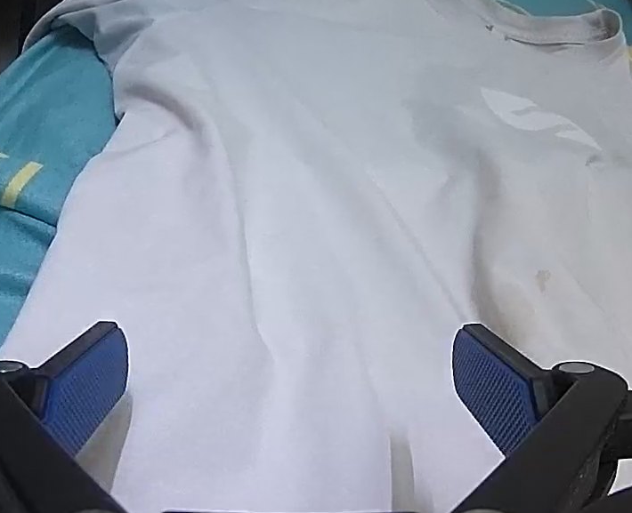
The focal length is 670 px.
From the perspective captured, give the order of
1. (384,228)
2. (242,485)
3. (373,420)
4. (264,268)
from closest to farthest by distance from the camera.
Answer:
(242,485)
(373,420)
(264,268)
(384,228)

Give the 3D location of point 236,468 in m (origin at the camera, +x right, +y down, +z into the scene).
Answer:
(-0.023, 0.064, 0.192)

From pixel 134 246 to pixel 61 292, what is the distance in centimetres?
3.3

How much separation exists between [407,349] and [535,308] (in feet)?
0.200

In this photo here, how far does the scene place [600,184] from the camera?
0.370 metres

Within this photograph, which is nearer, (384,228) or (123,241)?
(123,241)

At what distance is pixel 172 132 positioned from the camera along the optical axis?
276 mm

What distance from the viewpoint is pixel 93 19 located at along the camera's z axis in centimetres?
35.0

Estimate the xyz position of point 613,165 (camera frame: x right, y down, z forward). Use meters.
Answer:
(0.190, -0.054, 0.391)

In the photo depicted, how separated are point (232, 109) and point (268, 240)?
8.6cm

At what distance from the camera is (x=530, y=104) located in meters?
0.413

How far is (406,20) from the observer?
0.464 m

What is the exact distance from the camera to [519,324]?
0.850 feet

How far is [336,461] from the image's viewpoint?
0.670ft

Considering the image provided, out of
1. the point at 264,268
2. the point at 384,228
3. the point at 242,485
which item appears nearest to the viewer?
the point at 242,485

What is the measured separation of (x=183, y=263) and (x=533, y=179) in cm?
21.0

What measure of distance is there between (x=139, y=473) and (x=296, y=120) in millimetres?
202

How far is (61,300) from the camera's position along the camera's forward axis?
0.662 ft

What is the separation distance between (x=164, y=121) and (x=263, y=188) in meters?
0.053

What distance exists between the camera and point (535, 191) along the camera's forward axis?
0.341m

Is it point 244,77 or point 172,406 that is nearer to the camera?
point 172,406

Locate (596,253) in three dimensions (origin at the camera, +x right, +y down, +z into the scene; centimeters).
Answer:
(14.2, 0.1, 31.7)

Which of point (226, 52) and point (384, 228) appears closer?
point (384, 228)
